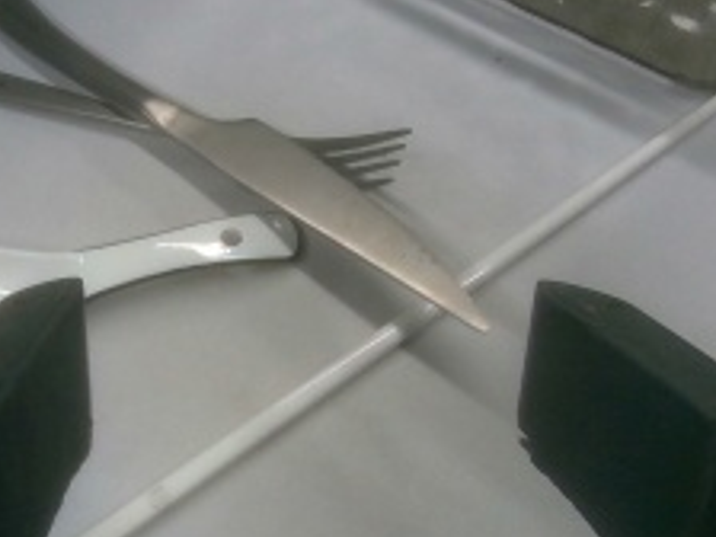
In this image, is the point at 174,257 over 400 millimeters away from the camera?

No

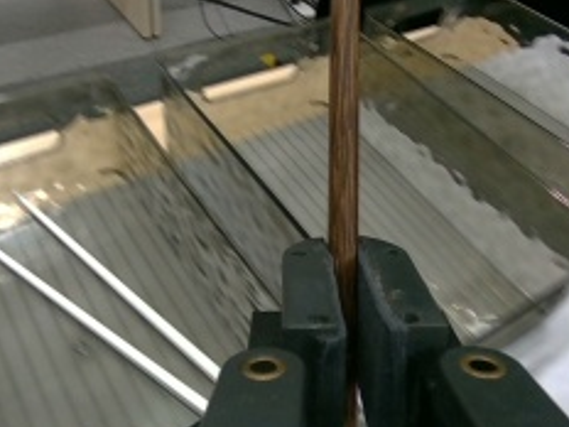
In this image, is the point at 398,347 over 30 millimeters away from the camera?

Yes

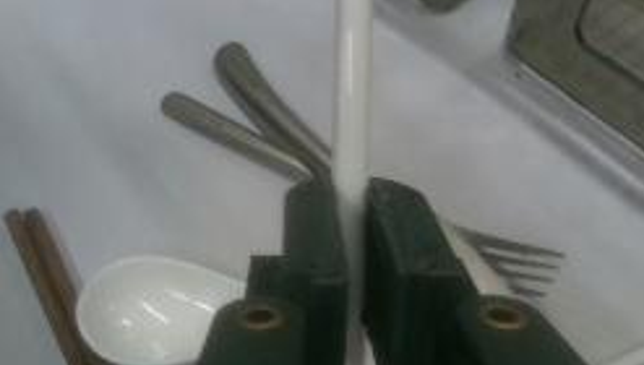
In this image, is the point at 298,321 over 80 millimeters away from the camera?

No

